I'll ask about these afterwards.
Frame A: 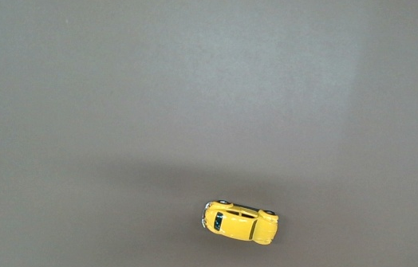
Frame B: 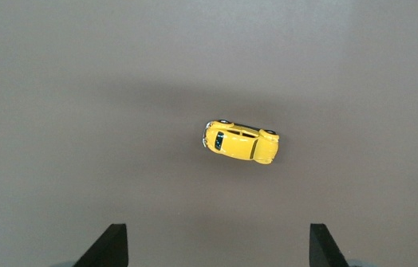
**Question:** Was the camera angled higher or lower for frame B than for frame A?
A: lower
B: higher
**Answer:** A

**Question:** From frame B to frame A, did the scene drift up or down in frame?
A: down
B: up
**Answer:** A

